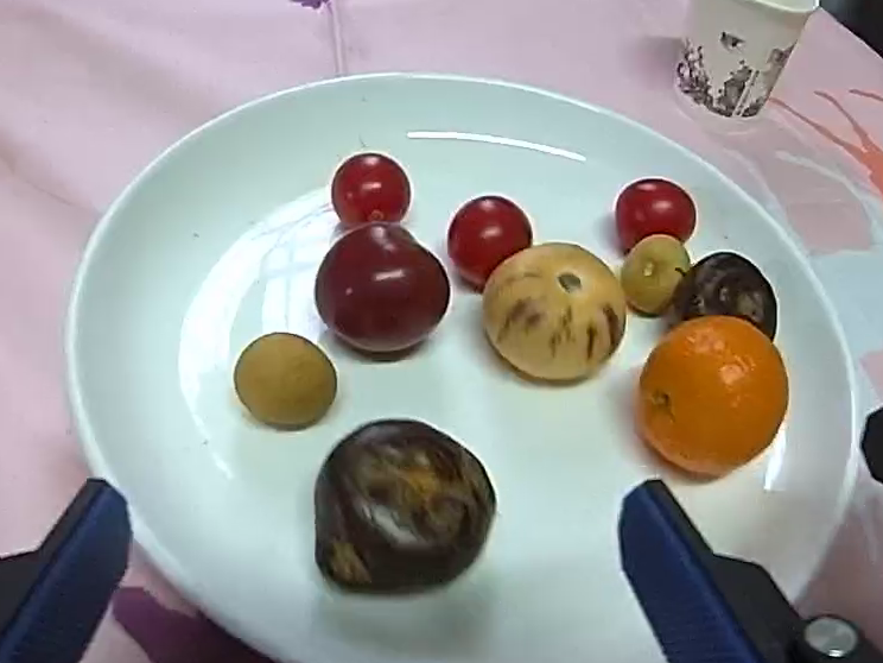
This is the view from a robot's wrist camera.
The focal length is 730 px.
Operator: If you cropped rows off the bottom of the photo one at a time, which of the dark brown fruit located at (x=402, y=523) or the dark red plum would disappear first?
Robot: the dark brown fruit
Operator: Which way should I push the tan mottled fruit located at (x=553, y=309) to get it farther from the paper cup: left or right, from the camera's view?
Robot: left
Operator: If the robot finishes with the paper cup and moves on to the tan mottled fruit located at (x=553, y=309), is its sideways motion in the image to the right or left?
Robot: left
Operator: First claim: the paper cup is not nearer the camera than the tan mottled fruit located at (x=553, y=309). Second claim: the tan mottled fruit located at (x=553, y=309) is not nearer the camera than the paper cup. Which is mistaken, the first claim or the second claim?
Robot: the second claim
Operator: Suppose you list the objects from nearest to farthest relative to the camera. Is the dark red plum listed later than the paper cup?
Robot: no
